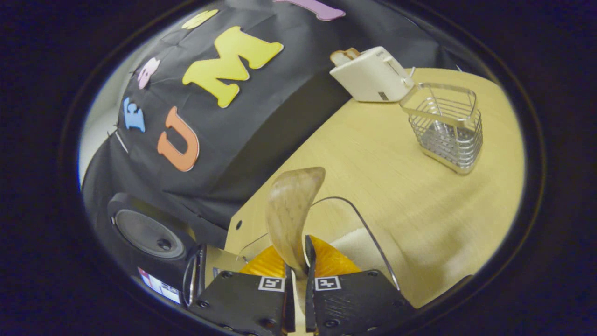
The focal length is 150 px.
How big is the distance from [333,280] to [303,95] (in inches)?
23.24

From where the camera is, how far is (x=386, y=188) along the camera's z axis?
0.237 meters

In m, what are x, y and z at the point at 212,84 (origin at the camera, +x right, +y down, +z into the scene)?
(-0.329, -0.437, 0.420)

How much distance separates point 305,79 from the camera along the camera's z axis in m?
0.435

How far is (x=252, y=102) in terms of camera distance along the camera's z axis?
0.489 m

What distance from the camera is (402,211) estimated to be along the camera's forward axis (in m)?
0.190

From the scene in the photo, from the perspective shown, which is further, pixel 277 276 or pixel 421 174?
pixel 421 174

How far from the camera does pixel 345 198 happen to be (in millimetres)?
297

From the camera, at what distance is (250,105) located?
1.627ft

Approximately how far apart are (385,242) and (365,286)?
0.162m

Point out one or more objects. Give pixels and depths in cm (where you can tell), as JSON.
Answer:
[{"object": "wooden spoon", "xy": [291, 210], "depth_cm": 7.9}, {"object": "wire chopstick holder", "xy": [445, 129]}, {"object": "clear container", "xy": [358, 223]}]

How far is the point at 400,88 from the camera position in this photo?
0.255 metres

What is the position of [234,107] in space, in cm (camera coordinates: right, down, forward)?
(-24.1, -33.2, 49.7)

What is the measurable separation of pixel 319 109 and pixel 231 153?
427 millimetres

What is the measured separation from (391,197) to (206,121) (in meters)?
0.696

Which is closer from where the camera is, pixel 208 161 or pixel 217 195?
pixel 208 161

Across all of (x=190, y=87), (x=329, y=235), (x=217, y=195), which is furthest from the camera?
(x=217, y=195)

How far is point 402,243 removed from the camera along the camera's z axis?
0.526ft
